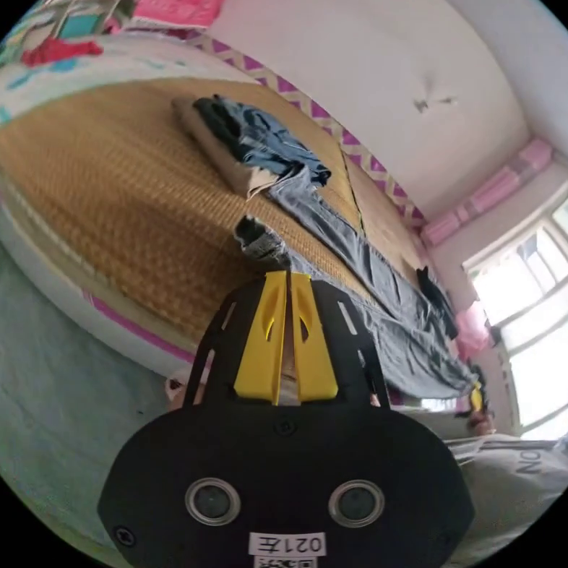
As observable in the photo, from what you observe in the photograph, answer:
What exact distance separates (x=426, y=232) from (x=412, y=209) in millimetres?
431

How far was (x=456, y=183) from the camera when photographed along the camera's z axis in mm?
2082

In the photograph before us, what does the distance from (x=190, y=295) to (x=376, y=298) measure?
2.113 feet

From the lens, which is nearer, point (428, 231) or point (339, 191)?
point (339, 191)

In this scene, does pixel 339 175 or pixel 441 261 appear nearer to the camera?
pixel 339 175

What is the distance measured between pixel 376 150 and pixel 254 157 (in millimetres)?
2526

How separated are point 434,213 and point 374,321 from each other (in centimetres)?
311.2

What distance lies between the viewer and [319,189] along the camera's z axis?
0.835 m

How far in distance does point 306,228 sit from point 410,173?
2.695m

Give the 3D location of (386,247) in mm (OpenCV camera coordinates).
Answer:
(620, -217, 1128)

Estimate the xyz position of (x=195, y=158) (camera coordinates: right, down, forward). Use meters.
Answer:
(-0.234, -0.322, 0.441)

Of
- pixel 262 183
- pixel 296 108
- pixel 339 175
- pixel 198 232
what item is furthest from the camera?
pixel 296 108

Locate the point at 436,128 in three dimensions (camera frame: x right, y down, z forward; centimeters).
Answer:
(191.5, -191.6, 163.4)

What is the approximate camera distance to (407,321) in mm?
814

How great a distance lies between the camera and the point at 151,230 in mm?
300

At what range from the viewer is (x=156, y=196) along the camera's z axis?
0.331m

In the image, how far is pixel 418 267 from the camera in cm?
154.4

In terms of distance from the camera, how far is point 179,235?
1.092 ft

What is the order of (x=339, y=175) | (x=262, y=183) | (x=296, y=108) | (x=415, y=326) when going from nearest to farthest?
(x=262, y=183)
(x=415, y=326)
(x=339, y=175)
(x=296, y=108)

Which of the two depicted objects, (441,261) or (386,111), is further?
(441,261)

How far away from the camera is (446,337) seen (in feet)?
3.726

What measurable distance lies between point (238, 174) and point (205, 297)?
314mm

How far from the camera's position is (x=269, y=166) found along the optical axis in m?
0.502
